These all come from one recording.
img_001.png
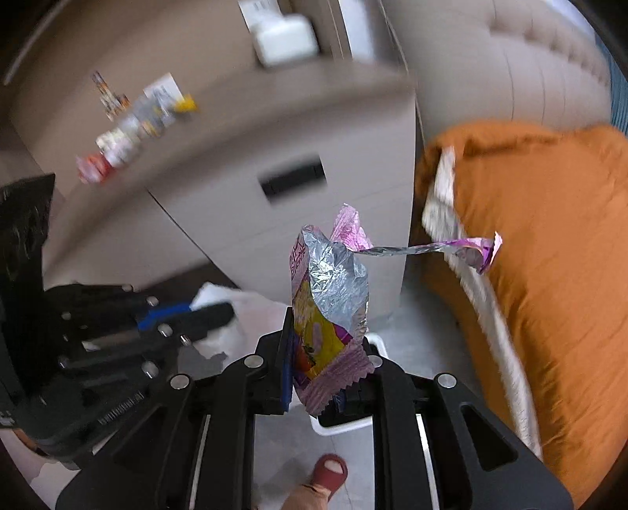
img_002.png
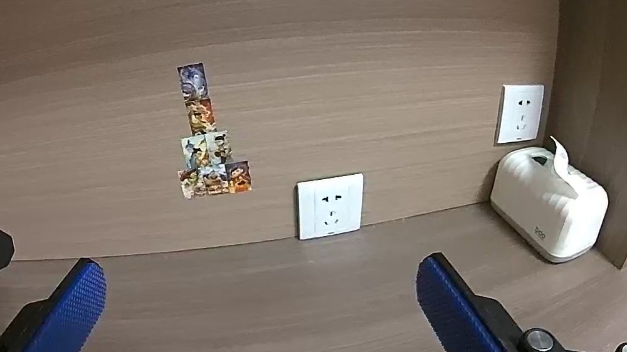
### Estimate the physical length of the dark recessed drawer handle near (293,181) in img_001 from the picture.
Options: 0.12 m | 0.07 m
0.07 m

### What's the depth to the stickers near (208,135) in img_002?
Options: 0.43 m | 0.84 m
0.43 m

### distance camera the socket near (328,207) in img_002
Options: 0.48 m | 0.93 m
0.48 m

